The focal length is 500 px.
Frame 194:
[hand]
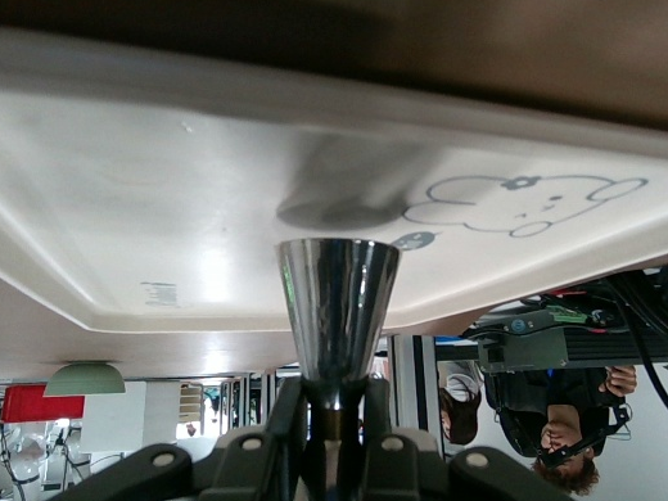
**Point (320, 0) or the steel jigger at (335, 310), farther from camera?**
the steel jigger at (335, 310)

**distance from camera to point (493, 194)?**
approximately 145 mm

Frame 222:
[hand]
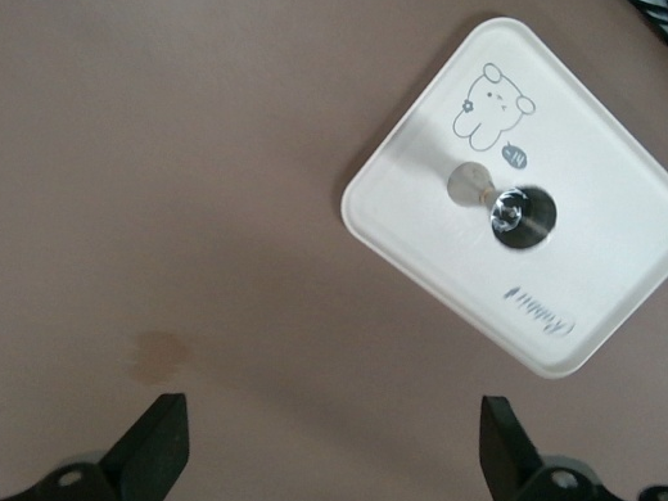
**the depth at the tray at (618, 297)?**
approximately 485 mm

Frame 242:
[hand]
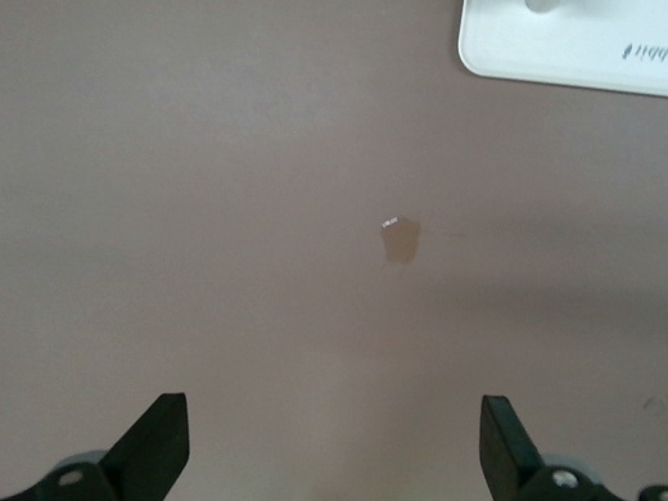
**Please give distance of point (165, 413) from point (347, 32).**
approximately 541 mm

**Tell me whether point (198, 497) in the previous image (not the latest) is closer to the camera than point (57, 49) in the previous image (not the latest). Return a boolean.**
false

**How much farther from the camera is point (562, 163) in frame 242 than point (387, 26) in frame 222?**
195 mm

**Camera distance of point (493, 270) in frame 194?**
approximately 247 mm

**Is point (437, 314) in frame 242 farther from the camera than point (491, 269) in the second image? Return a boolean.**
true

